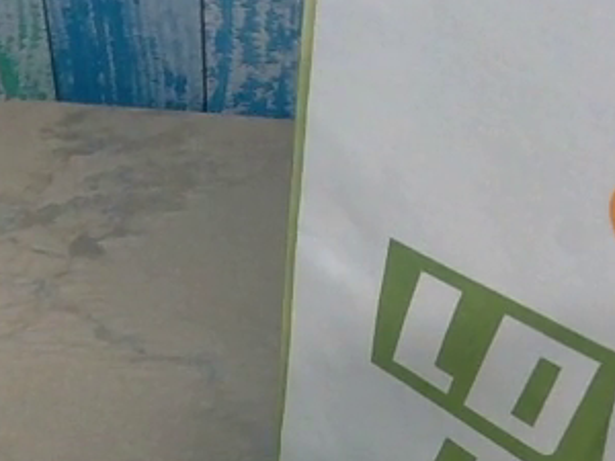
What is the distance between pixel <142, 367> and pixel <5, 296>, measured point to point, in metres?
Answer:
It's about 0.08 metres.
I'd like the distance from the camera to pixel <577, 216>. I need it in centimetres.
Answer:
9 centimetres.
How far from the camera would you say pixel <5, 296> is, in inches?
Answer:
The camera is 13 inches from pixel <5, 296>.
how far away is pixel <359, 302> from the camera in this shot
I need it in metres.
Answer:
Roughly 0.12 metres.
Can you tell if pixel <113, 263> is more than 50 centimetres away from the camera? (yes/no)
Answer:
no
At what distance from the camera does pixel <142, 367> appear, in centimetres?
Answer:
Roughly 29 centimetres.
